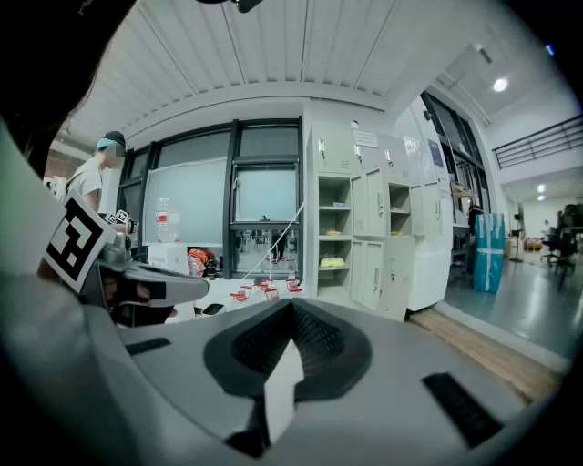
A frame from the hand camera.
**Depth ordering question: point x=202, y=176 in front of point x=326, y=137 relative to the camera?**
no

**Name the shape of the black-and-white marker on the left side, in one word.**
Square

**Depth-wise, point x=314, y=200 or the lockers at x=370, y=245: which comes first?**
lockers at x=370, y=245

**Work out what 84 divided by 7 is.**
84 divided by 7 is 12.

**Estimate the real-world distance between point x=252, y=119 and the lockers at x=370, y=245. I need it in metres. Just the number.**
2.18

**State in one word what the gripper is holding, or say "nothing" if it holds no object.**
Nothing

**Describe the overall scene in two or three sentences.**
This is a wide, fisheye view of an indoor room with a white ceiling, dark-framed windows and a bank of pale storage cabinets with some open shelves. A person wearing a dark cap and a light top stands on the left, and a tall blue object stands on the right near an open area with a shiny floor. Part of a grey device with a dark, pointed piece fills the foreground.

